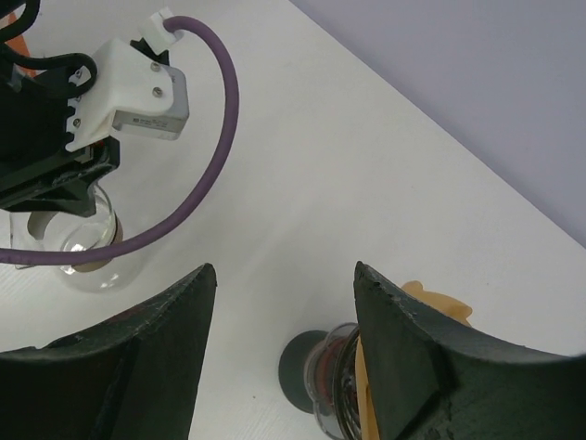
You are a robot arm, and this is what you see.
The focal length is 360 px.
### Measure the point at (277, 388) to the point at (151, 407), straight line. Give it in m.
roughly 0.358m

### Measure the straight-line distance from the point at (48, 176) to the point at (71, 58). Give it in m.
roughly 0.075m

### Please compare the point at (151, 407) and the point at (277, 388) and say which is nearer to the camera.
the point at (151, 407)

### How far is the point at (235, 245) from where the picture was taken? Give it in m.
roughly 0.446m

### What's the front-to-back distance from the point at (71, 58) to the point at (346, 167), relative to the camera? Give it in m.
roughly 0.311m

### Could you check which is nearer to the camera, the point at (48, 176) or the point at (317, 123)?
the point at (48, 176)

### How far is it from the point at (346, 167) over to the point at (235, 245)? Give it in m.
roughly 0.198m

